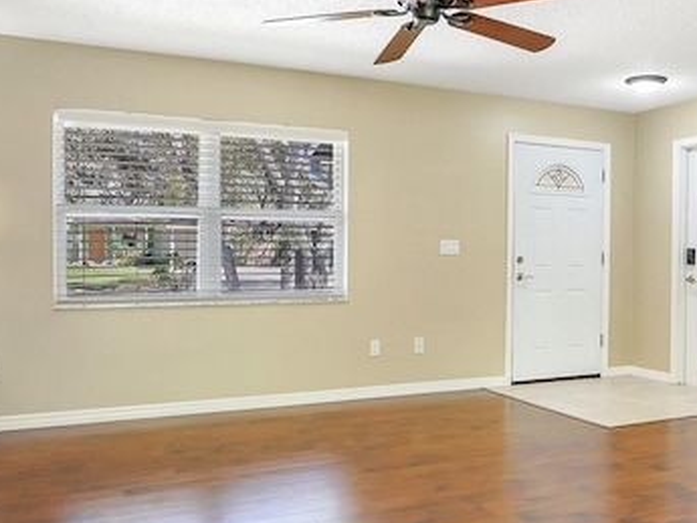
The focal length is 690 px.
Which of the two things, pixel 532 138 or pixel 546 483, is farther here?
pixel 532 138

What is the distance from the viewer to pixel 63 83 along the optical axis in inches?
180

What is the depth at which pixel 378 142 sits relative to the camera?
207 inches

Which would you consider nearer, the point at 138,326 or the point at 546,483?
the point at 546,483

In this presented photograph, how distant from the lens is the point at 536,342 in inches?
226

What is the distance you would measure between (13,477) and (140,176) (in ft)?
6.59

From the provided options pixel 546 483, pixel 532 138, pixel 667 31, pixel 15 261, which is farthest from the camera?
pixel 532 138

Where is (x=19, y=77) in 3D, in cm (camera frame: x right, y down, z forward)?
(-197, -112, 450)

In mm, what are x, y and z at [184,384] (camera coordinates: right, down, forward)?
(-1075, 828, 4797)

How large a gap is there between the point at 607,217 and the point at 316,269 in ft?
8.96

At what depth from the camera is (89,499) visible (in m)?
3.18

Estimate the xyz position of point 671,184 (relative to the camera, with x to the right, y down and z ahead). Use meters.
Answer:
(2.81, -0.67, 5.67)

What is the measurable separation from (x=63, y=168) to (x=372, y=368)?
2485mm

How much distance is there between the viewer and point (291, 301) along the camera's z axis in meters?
5.02

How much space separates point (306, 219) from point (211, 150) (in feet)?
2.64

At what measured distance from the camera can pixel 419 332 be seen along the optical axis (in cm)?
536

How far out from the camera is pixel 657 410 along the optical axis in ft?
15.1

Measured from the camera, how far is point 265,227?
503 centimetres

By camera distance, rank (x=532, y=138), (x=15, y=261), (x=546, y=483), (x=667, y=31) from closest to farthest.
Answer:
(x=546, y=483) < (x=667, y=31) < (x=15, y=261) < (x=532, y=138)

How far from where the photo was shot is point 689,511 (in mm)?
2745

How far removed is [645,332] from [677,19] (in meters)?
3.18

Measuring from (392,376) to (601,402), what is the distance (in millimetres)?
1576
